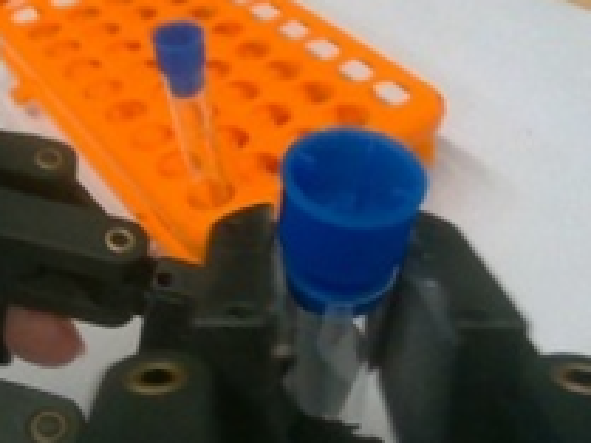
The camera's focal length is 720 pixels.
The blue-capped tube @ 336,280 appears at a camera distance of 8.3 cm.
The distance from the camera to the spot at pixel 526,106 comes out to 35.8 cm.
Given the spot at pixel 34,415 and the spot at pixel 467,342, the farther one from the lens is the spot at pixel 34,415.
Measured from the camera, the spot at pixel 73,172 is 13.2 cm away.
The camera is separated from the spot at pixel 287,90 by 30.6 cm.
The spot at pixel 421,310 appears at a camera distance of 8.2 cm.
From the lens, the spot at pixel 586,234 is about 30.1 cm away.
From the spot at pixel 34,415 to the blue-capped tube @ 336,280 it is 4.8 cm.
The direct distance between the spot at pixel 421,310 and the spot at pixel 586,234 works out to 24.3 cm.
